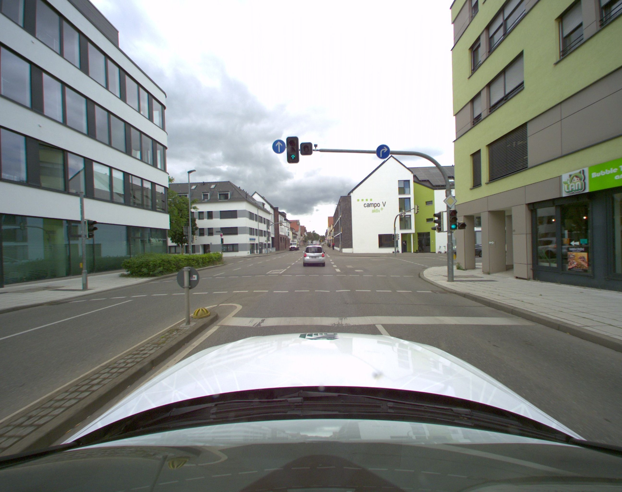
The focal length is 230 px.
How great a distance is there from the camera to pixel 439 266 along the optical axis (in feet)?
51.6

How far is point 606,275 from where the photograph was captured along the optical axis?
7.22 m

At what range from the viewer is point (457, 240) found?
14586 millimetres

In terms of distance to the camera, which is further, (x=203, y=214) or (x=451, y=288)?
(x=203, y=214)

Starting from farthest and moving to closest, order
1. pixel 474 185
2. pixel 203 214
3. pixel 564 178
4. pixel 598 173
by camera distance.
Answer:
pixel 203 214, pixel 474 185, pixel 564 178, pixel 598 173

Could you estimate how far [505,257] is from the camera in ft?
38.8

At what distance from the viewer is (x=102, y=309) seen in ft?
22.1

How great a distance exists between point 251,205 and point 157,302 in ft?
120

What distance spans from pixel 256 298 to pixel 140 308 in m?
3.15

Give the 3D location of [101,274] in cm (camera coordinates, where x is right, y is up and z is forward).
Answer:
(-1350, -187, 1469)

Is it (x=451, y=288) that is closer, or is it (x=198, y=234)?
(x=451, y=288)

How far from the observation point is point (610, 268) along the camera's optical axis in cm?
714

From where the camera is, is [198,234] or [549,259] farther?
[198,234]

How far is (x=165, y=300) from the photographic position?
23.9ft

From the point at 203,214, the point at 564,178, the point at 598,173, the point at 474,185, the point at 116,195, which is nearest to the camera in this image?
the point at 598,173

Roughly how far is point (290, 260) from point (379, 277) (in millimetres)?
15128

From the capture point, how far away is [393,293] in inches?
295

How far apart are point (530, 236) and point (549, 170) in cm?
259

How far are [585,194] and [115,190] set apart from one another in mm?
24113

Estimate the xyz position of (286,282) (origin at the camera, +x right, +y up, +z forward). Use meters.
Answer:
(-1.23, -1.58, 9.84)

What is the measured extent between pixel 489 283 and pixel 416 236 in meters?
34.2

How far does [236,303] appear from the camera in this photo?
21.1 feet

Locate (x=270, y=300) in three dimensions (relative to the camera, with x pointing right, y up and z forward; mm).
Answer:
(-1319, -1608, 6778)
